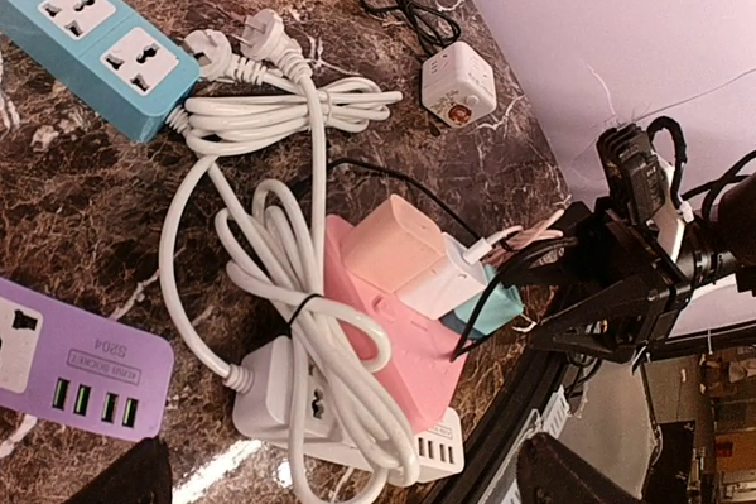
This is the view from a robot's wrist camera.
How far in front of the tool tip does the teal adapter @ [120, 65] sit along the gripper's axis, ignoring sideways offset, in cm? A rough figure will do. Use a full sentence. The approach depth from the fingertips to the teal adapter @ [120, 65] is about 15cm.
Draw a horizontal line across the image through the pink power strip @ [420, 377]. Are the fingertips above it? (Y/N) N.
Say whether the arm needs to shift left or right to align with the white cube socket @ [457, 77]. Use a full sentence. To line up with the white cube socket @ [457, 77], the gripper must shift right.
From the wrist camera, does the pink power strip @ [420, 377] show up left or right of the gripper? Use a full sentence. To grasp the pink power strip @ [420, 377], the jaws have to slide right.
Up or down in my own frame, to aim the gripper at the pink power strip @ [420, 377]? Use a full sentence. In the gripper's own frame, pointing straight at the pink power strip @ [420, 377] requires the gripper to move down.
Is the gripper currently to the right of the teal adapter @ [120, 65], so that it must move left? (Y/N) Y
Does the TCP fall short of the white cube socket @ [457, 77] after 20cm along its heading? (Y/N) Y
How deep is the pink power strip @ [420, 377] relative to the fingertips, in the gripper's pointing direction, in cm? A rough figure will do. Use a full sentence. The pink power strip @ [420, 377] lies ahead of the gripper tips, along the gripper axis, by 11cm.
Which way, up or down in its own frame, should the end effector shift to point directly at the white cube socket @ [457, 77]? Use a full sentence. To aim directly at the white cube socket @ [457, 77], the end effector must shift, in its own frame, up.
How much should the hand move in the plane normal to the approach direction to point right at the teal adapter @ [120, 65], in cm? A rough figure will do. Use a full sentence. The alignment correction needed for the teal adapter @ [120, 65] in the gripper's own frame is 12cm to the left and 9cm up.
